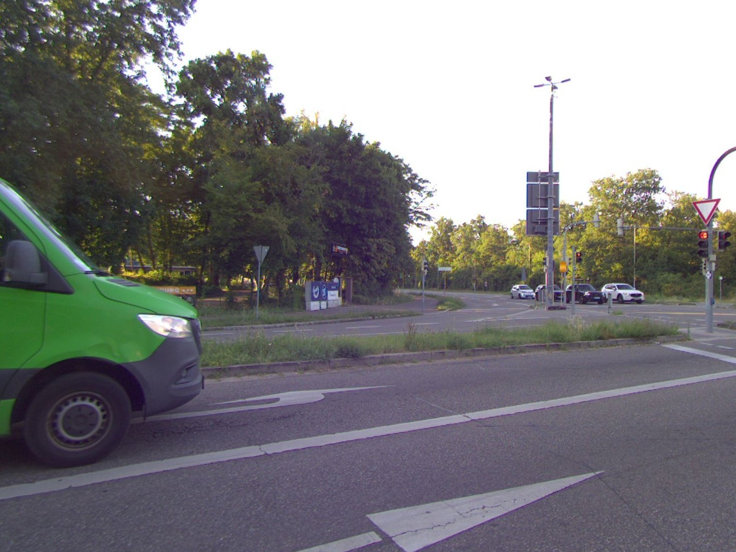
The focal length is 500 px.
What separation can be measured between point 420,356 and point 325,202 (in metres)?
31.2

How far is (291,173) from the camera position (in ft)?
102

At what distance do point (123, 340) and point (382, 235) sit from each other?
3656 cm

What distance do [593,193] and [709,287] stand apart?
24.0 meters

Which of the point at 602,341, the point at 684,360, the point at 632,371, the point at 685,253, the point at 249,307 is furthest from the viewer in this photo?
the point at 685,253

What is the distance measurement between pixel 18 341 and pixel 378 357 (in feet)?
18.2

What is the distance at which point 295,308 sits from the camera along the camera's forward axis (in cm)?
2539

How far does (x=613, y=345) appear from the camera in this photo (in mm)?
10551

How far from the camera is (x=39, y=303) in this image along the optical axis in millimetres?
3823

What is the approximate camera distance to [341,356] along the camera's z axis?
8.18m

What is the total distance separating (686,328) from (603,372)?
29.9 ft

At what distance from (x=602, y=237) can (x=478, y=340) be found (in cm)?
7404

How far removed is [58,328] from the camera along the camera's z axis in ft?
12.6

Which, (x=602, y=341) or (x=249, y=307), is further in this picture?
(x=249, y=307)

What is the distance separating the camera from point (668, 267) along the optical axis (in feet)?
220

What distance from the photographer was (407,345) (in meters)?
9.09

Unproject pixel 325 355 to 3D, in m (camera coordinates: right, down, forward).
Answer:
(-0.69, 1.24, 8.18)

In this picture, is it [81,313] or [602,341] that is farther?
[602,341]

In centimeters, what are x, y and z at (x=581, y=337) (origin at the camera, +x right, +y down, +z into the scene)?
(484, 135, 1103)

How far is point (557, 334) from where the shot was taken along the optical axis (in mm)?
10914

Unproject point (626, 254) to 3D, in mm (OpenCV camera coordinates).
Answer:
(38281, -3057, 71426)

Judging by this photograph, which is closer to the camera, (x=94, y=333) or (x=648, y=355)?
(x=94, y=333)

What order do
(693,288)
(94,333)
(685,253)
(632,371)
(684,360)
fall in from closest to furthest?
(94,333) → (632,371) → (684,360) → (693,288) → (685,253)
